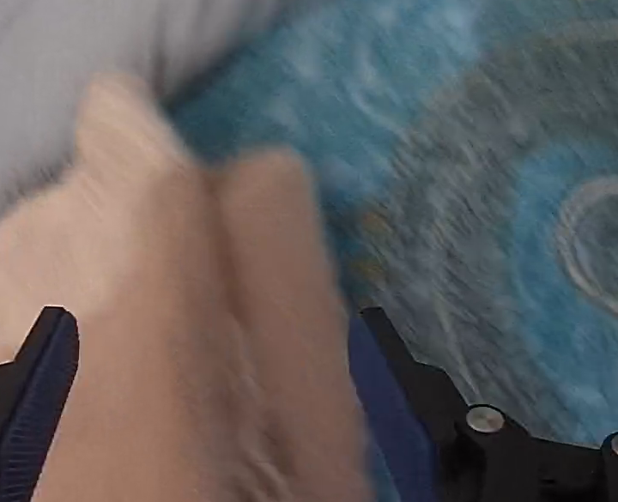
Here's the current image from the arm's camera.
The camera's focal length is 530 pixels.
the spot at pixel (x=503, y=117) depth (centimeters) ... 16
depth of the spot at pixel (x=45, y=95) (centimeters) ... 28
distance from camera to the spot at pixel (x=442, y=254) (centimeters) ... 17
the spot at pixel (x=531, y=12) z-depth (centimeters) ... 16
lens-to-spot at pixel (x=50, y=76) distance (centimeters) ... 28
